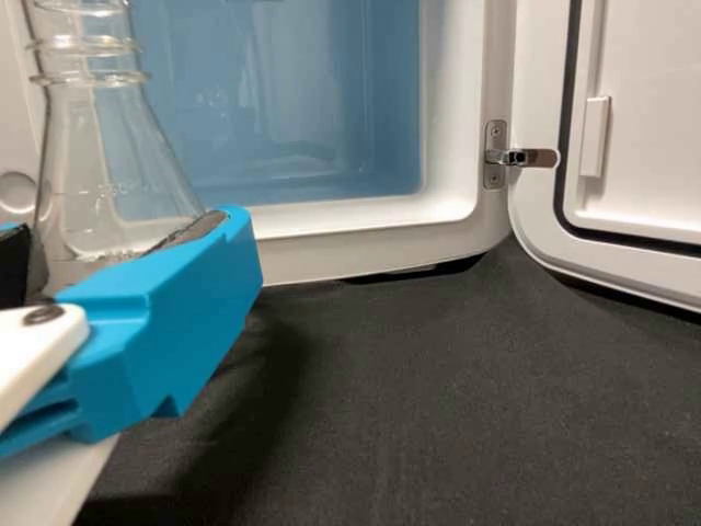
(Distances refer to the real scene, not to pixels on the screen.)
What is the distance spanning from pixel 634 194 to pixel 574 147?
3.4 cm

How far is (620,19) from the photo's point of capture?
0.634ft

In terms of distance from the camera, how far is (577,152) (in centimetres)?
21.7

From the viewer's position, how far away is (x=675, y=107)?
185 millimetres

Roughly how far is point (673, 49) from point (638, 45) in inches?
0.52

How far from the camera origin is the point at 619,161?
0.204 m

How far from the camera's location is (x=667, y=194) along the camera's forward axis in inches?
7.47

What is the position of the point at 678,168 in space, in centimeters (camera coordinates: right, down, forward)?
(12.8, -3.7, 18.6)

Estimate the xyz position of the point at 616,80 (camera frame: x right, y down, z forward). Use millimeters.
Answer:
(112, -76, 200)

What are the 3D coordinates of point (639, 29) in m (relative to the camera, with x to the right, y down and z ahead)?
(0.115, -0.092, 0.189)

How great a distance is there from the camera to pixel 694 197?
18.2 centimetres

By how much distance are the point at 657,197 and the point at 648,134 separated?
0.085 ft

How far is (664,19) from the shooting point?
0.181 m

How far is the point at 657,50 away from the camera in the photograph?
18.5 cm

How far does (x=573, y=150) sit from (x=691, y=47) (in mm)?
56

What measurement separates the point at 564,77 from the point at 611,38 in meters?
0.023

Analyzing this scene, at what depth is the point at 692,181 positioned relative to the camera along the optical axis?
182mm
